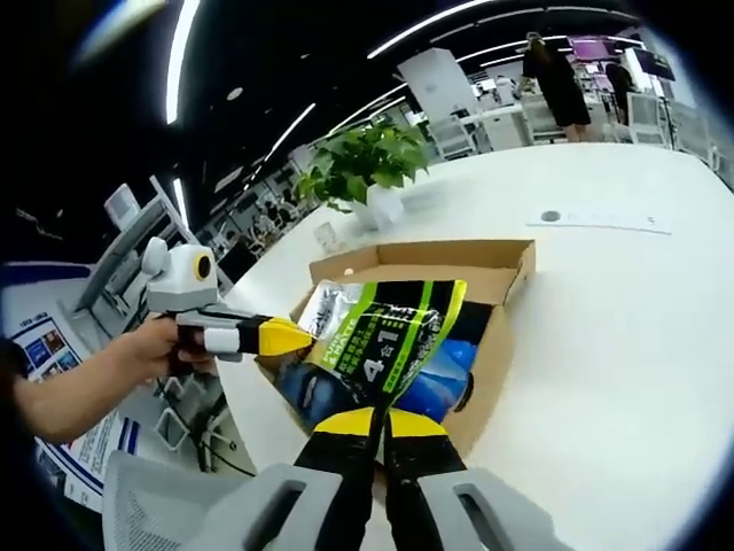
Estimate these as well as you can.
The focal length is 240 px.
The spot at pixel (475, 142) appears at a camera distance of 8.3 feet.
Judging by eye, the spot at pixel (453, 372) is 0.6 feet from the camera.
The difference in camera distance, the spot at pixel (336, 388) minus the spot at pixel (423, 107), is -12.7 feet.
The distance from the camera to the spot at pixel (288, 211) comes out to 17.4 feet.
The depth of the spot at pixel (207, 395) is 5.8 feet.
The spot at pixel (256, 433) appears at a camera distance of 1.1 feet.
